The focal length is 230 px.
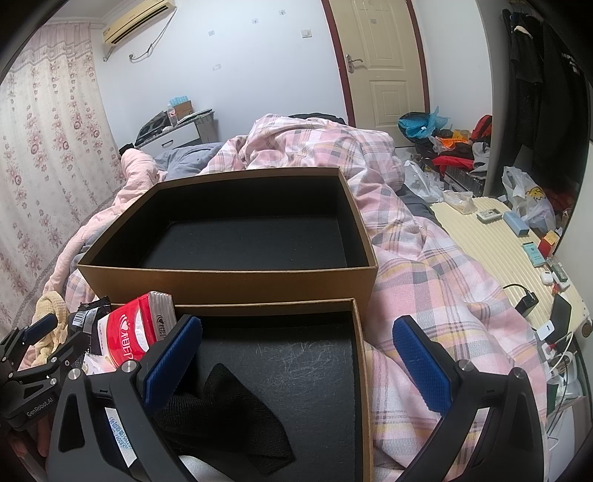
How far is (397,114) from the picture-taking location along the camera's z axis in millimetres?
1765

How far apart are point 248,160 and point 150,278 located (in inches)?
17.51

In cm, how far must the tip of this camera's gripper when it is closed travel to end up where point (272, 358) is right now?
5.0

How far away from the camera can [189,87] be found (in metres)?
1.507

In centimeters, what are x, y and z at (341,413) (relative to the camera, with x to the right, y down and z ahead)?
(3.0, 10.3, 11.9)

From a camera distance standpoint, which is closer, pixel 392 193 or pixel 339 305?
pixel 339 305

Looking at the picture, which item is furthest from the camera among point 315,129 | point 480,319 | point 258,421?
point 315,129

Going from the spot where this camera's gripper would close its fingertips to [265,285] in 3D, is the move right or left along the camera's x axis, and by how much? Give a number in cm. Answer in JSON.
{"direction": "left", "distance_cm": 2.2}

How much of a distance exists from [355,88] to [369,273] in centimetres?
216.3

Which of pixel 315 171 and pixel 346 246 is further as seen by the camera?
pixel 315 171

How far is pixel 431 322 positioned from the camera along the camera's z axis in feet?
0.493

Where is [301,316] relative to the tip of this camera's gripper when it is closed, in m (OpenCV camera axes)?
(0.004, 0.009, 0.035)

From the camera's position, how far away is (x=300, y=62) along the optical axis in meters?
1.462

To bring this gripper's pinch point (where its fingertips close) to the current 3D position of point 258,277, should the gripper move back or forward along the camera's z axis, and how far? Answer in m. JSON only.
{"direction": "forward", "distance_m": 0.028}

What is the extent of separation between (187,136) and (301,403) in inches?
75.24

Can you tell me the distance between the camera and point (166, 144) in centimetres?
150.3

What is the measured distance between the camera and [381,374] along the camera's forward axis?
0.137 metres

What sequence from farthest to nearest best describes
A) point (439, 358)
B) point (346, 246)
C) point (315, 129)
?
point (315, 129), point (346, 246), point (439, 358)

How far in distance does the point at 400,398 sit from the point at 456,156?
1.481m

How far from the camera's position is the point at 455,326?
13.8cm

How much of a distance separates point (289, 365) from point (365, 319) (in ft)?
0.270

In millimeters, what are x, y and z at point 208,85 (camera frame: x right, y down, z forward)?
(-780, -1508, 1530)

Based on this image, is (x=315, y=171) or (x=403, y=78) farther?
(x=403, y=78)

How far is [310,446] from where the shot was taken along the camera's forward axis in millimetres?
104

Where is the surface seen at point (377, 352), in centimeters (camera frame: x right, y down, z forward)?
(6.3, 7.6, 15.7)

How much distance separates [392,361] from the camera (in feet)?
0.491

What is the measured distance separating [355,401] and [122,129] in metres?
2.755
